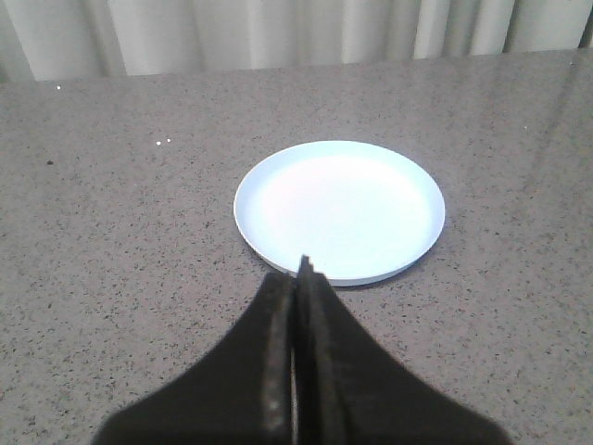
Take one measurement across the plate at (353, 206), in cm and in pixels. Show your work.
Physical size ~ 18.2 cm
Edges: (240, 184), (438, 237)
Size in pixels = sqrt((438 - 240)**2 + (237 - 184)**2) = 205 px
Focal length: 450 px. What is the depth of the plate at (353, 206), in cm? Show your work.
Distance from the camera = focal length * physical size / size in pixels = 450 * 18.2 / 205 = 40.0 cm
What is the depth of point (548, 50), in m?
0.664
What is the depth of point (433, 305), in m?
0.339
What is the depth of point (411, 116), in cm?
54.4
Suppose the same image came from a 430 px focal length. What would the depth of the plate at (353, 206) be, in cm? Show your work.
Distance from the camera = focal length * physical size / size in pixels = 430 * 18.2 / 205 = 38.2 cm
